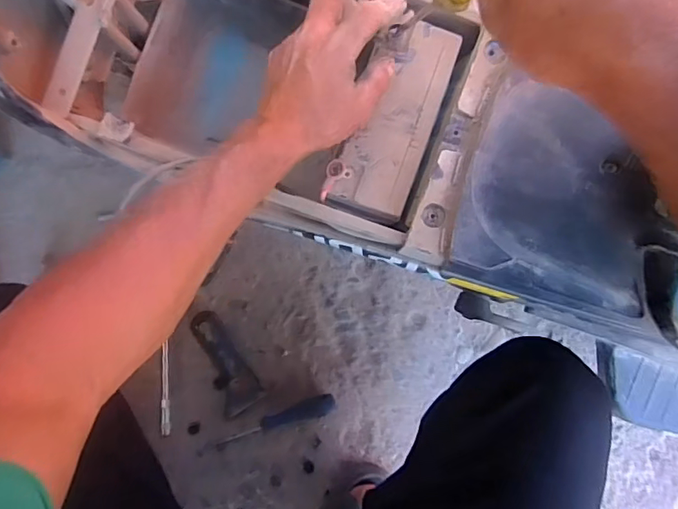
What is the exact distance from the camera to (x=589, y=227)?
405mm

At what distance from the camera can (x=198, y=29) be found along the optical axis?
0.593m

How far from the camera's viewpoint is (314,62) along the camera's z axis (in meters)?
0.388

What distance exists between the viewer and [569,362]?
460 mm

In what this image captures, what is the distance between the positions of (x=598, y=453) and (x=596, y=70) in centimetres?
35.8

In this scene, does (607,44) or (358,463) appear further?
(358,463)

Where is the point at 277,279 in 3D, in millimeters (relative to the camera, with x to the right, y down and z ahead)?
(-87, 35, 719)

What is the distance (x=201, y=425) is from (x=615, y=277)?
1.772ft

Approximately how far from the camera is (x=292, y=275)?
28.50 inches

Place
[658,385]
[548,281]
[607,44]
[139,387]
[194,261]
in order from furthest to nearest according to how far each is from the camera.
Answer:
[139,387]
[658,385]
[548,281]
[194,261]
[607,44]

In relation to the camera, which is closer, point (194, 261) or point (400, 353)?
point (194, 261)

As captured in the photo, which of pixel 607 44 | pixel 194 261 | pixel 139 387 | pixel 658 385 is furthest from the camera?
pixel 139 387

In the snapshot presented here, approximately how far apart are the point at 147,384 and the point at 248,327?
0.151 metres

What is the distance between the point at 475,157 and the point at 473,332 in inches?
15.06

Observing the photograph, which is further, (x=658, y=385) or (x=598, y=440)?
(x=658, y=385)

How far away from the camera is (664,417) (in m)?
0.607

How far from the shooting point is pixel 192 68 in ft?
2.012

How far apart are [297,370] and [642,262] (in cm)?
46.9

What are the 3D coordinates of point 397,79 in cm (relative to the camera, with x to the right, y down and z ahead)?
(5.2, -15.8, 46.0)

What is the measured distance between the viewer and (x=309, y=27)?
1.315 feet

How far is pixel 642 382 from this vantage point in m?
0.601

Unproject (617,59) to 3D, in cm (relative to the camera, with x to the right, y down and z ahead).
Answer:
(12.2, -8.6, 22.3)

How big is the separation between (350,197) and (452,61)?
154 mm
